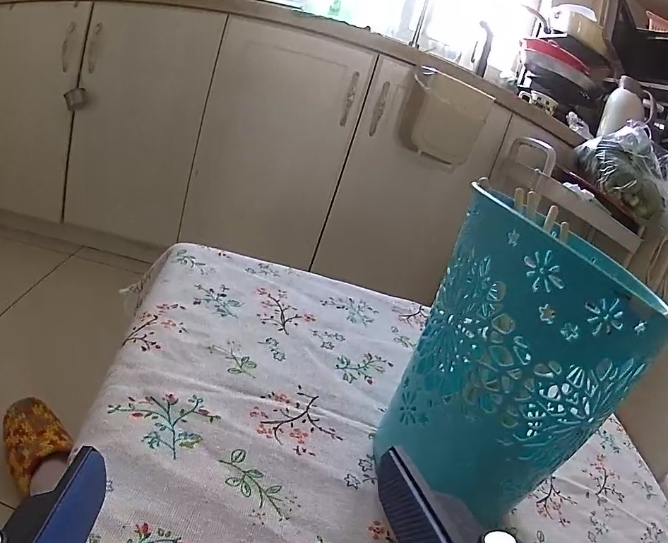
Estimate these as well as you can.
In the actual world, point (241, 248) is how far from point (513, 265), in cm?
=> around 104cm
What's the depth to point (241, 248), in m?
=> around 1.16m
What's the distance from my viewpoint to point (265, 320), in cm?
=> around 32cm
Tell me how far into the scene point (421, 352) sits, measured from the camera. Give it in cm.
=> around 22cm
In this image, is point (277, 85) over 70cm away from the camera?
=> yes
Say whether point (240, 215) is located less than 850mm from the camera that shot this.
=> no
